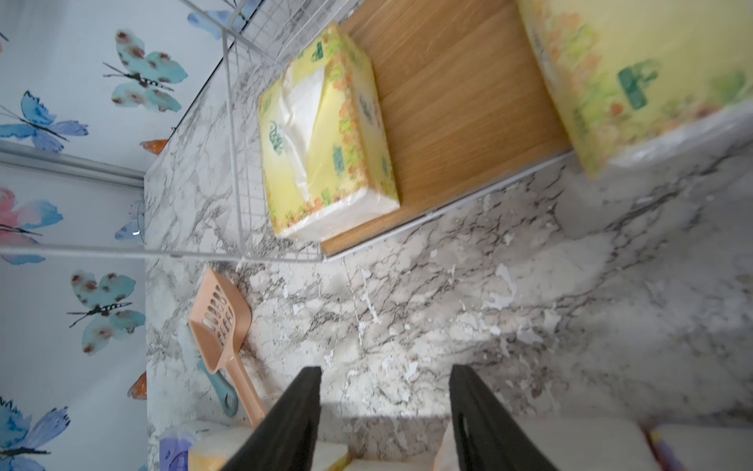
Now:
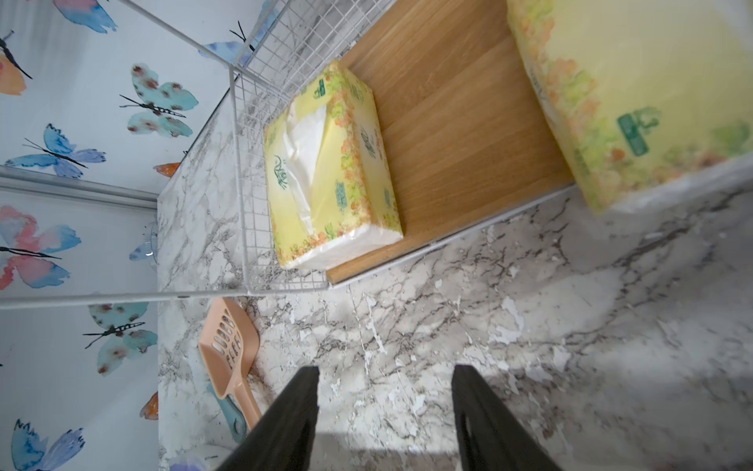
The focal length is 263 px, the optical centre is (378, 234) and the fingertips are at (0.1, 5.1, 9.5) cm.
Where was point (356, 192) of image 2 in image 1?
[354, 156]
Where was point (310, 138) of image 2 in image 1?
[307, 102]
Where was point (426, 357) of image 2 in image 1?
[420, 325]
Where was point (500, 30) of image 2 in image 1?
out of view
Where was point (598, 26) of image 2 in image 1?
out of view
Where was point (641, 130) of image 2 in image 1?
[640, 83]
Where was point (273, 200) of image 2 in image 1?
[267, 168]
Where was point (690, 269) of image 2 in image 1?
[678, 232]
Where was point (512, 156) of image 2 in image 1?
[510, 123]
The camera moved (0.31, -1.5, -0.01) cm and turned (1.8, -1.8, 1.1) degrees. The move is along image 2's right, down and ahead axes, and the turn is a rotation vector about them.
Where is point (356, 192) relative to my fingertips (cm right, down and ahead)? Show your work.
Match in image 1: (354, 156)
Lens distortion: small, but non-square pixels can throw off triangulation
Estimated depth ≈ 16.4 cm
Right of the camera ≈ -1.3 cm
Down from the camera ≈ -2.4 cm
Offset = (right, down, depth) - fingertips = (-1.3, -2.4, 16.4) - (0.1, 5.1, 9.5) = (-1.4, -7.5, 6.9) cm
Between the fingers? no
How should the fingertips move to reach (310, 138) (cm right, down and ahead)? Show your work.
Match in image 1: (307, 102)
Lens distortion: small, but non-square pixels can throw off triangulation
Estimated depth ≈ 18.2 cm
Right of the camera ≈ -4.7 cm
Down from the camera ≈ -6.2 cm
Offset = (right, down, depth) - fingertips = (-4.7, -6.2, 18.2) - (0.1, 5.1, 9.5) = (-4.8, -11.3, 8.7) cm
Between the fingers? no
